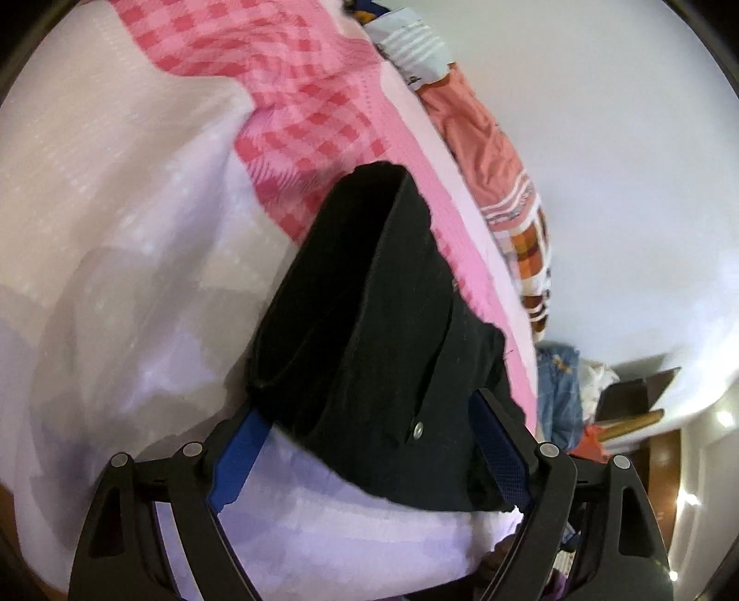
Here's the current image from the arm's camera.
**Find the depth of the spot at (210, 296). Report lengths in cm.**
About 10.1 cm from the camera.

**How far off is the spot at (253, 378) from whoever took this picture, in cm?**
Approximately 10.4 cm.

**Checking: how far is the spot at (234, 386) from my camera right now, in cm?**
It's 10.3 cm away.

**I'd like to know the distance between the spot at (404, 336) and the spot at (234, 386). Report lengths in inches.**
I get 3.4 in.

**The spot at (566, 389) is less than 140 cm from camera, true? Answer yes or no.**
yes

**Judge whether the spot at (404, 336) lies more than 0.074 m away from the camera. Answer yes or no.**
yes

